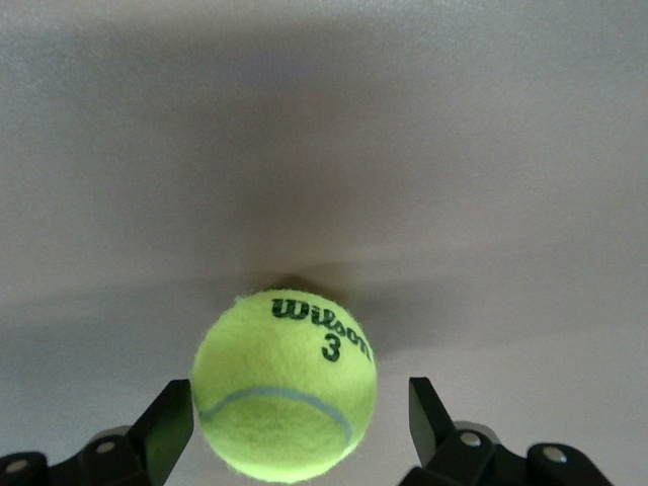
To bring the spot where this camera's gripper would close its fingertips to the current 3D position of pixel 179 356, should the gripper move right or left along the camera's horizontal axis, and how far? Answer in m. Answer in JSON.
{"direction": "left", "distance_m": 0.059}

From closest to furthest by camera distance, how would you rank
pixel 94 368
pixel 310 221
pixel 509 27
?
pixel 509 27 → pixel 310 221 → pixel 94 368

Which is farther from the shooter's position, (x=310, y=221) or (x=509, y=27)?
(x=310, y=221)

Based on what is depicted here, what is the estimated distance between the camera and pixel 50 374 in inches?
7.47

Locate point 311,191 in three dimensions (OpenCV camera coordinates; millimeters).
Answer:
(-6, -20, 147)

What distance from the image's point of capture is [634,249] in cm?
15.9

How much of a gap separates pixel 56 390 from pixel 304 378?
150mm

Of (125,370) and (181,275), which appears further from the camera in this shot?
(125,370)

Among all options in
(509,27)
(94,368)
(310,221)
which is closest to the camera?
(509,27)

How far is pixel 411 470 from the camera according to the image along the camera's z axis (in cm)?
8.8

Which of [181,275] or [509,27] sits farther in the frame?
[181,275]

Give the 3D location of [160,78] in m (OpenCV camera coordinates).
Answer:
(-0.054, -0.054, 0.127)

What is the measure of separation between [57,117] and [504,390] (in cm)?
22.7

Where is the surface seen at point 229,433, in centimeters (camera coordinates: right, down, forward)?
(-3.1, 6.1, 12.6)

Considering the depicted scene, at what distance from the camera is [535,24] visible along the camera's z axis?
4.76 inches

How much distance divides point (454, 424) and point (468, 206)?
0.078 meters

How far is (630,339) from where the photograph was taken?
0.182 m

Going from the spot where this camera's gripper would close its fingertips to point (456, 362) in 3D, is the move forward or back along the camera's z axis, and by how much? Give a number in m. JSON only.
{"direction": "forward", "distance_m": 0.025}

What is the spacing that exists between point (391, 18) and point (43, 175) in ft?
0.438

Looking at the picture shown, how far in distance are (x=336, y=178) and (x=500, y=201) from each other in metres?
0.063

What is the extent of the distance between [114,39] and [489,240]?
150mm

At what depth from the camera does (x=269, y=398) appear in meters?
0.122

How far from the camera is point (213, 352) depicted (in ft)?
0.437

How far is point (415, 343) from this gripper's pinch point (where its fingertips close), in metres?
0.057

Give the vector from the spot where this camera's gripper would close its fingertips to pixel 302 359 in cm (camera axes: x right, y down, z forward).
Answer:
(0.3, -2.3, -3.8)

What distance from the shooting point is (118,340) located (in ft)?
0.591

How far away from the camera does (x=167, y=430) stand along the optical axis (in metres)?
0.127
